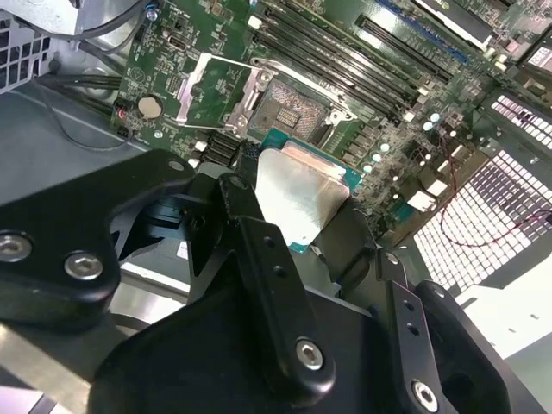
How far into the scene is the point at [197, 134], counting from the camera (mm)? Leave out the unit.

322

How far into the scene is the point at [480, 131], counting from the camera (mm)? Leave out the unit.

306

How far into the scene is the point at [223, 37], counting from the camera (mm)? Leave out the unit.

274

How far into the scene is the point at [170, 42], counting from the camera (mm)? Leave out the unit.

265

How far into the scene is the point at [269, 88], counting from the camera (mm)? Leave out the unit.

292

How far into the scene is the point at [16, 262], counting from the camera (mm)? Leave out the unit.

54

